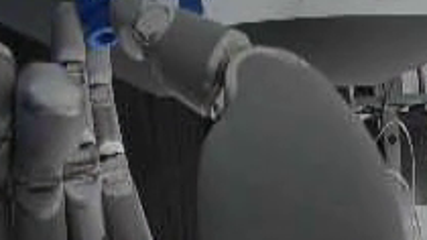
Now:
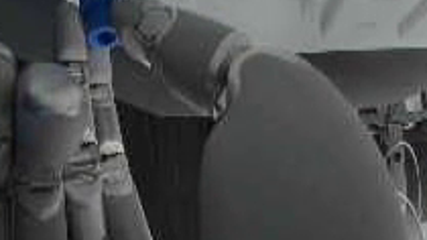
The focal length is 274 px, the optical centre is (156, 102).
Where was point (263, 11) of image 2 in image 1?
out of view
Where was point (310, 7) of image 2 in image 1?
out of view
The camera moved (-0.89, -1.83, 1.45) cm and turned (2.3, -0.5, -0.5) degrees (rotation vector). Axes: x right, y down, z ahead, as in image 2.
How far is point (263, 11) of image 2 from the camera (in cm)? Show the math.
Match in image 1: out of view, so can't triangulate
Estimated depth ≈ 17.0 cm
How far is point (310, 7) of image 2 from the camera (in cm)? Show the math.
Match in image 1: out of view, so can't triangulate
Estimated depth ≈ 15.8 cm
